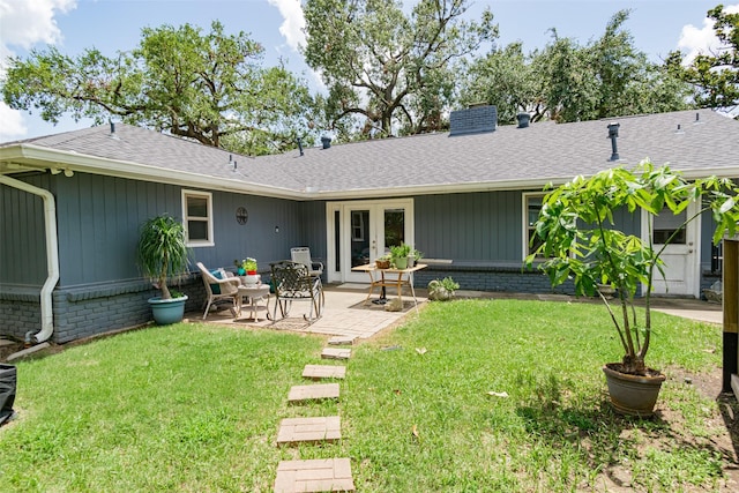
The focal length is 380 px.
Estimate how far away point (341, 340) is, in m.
4.617
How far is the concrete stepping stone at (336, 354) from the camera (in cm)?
412.5
